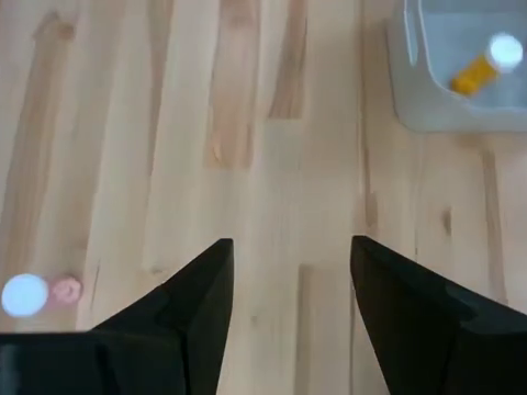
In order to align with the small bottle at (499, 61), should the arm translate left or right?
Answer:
right
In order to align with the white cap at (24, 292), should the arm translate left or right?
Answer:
left
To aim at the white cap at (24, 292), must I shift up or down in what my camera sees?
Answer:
down
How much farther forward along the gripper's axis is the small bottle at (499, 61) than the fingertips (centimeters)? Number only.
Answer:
19.7
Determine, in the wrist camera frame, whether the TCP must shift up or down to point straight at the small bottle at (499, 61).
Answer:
up
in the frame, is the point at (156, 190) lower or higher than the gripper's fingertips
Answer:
higher
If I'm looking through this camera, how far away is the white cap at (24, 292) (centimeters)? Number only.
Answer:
23.1
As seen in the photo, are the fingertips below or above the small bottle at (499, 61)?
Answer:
below
